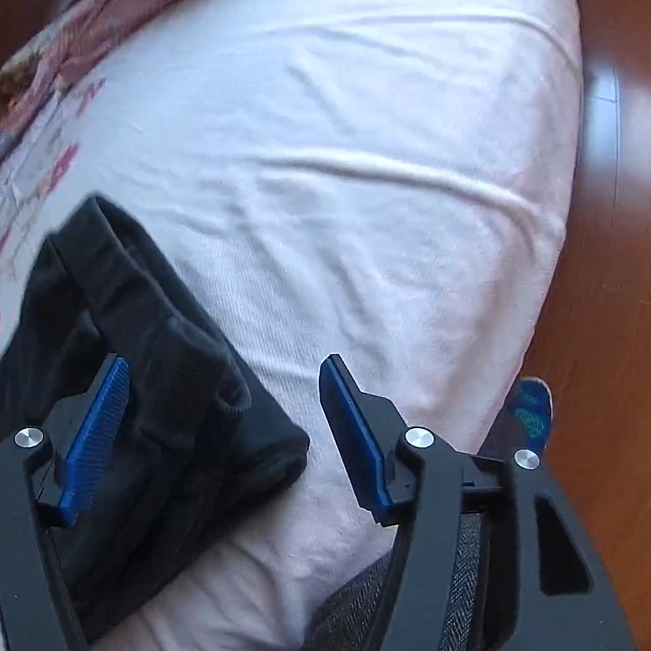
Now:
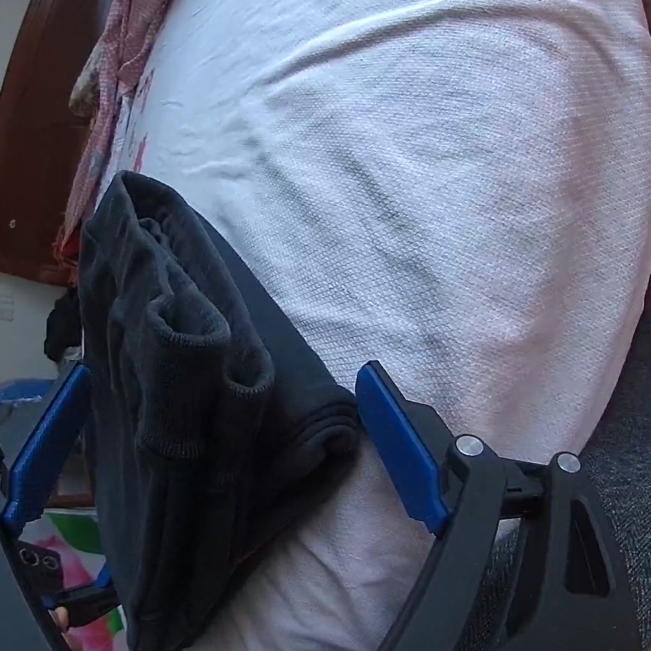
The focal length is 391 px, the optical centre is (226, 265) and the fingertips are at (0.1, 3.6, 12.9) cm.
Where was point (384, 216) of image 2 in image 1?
[354, 310]
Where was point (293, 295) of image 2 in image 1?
[257, 348]
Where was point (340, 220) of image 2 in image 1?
[316, 302]
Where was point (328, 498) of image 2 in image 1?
[268, 508]
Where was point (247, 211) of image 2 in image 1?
[218, 266]
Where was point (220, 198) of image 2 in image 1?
[184, 244]
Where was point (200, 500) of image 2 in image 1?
[174, 495]
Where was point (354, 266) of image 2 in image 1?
[322, 339]
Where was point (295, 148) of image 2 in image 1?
[283, 232]
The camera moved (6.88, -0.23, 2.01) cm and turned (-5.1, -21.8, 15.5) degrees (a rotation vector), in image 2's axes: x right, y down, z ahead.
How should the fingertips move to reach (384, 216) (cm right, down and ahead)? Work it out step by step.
Same point in image 1: (354, 310)
Lens distortion: small
Without the rotation = (354, 310) rotated by (5.1, 21.8, -15.5) degrees = (556, 214)
Disparity in x = 556 − 384 = 172 px
Pixels from centre = 556 − 226 = 330 px
Depth = (focal length × move right − pixels from centre × move ahead) ÷ disparity = (391 × 6.88 − 330 × 2.01) ÷ 172 = (2690.08 − 663.3) ÷ 172 = 2026.78 ÷ 172 = 11.8 cm
Right of the camera ≈ 5.1 cm
Down from the camera ≈ -1.6 cm
Offset = (right, down, depth) − fingertips = (5.1, -1.6, 11.8) − (0.1, 3.6, 12.9) = (5.0, -5.2, -1.1) cm
Is that point where the fingertips would close? no
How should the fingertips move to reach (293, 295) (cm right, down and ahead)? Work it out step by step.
Same point in image 1: (257, 348)
Lens distortion: small
Without the rotation = (257, 348) rotated by (5.1, 21.8, -15.5) degrees = (436, 286)
Disparity in x = 436 − 293 = 143 px
Pixels from centre = 436 − 226 = 210 px
Depth = (focal length × move right − pixels from centre × move ahead) ÷ disparity = (391 × 6.88 − 210 × 2.01) ÷ 143 = (2690.08 − 422.1) ÷ 143 = 2267.98 ÷ 143 = 15.9 cm
Right of the camera = (x − centre x) × depth ÷ focal length = (293 − 226) × 15.9 ÷ 391 = 2.7 cm
Down from the camera = (y − centre y) × depth ÷ focal length = (295 − 265) × 15.9 ÷ 391 = 1.2 cm
Offset = (right, down, depth) − fingertips = (2.7, 1.2, 15.9) − (0.1, 3.6, 12.9) = (2.6, -2.4, 3.0) cm
Is that point where the fingertips would close? no
